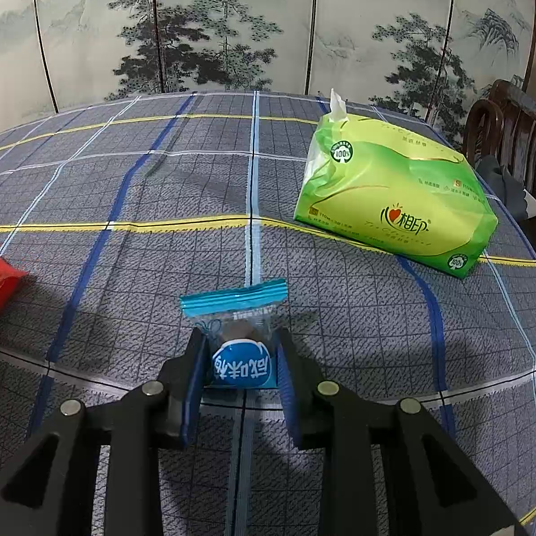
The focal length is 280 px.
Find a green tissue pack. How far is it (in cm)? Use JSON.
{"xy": [380, 184], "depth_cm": 13.9}
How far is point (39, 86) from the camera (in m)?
0.704
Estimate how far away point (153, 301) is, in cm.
14.1
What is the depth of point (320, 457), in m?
0.091
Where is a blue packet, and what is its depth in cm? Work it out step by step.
Pixel: (235, 318)
Edge pixels: (232, 289), (249, 388)
Size in pixels = sqrt((249 - 232)**2 + (388 - 289)**2) = 100 px
Real size ~ 3.9 cm
Depth = focal length * real size / size in pixels = 280 * 3.9 / 100 = 10.9 cm
